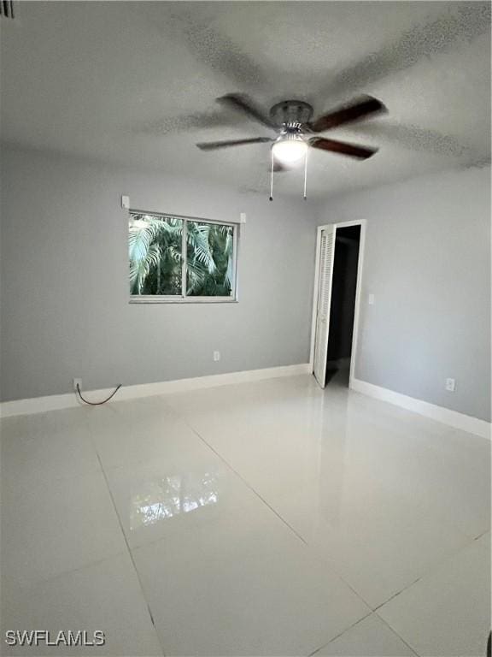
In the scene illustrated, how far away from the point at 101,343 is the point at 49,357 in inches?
19.0

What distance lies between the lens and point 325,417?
3387 mm

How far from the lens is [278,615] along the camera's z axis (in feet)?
4.41

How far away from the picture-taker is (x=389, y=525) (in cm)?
186

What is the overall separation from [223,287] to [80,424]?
223 cm

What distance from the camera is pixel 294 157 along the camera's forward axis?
2209 mm

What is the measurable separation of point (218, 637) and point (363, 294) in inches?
145

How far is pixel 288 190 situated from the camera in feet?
13.4

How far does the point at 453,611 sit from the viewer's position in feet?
4.56

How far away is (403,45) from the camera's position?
5.06 feet

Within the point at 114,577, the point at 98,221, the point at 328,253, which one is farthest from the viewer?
the point at 328,253

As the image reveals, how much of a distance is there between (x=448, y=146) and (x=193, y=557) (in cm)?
334

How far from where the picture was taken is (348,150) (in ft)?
7.72

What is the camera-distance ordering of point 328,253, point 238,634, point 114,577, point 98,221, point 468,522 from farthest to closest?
point 328,253 > point 98,221 > point 468,522 > point 114,577 > point 238,634

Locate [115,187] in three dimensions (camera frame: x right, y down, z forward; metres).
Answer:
(-1.33, -1.44, 3.39)

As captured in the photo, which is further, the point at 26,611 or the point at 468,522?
the point at 468,522

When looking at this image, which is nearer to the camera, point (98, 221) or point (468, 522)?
point (468, 522)

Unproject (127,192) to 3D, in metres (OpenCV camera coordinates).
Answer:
(-1.23, -1.41, 3.45)

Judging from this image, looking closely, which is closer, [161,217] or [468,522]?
[468,522]

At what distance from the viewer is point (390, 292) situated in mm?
3836

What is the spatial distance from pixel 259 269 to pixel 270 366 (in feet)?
4.44

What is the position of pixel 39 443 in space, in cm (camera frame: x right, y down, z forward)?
(-165, 92, 265)

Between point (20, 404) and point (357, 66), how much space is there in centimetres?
372
